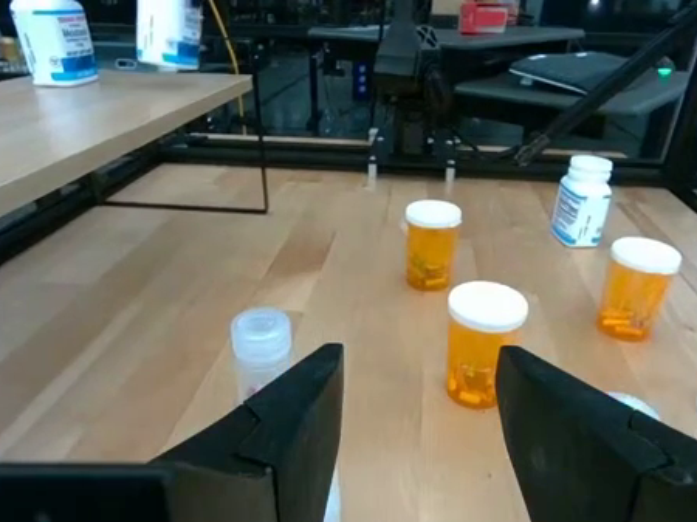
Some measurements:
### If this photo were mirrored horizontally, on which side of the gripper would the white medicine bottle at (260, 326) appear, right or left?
right

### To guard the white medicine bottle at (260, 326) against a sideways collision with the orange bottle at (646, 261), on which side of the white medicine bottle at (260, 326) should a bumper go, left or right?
right

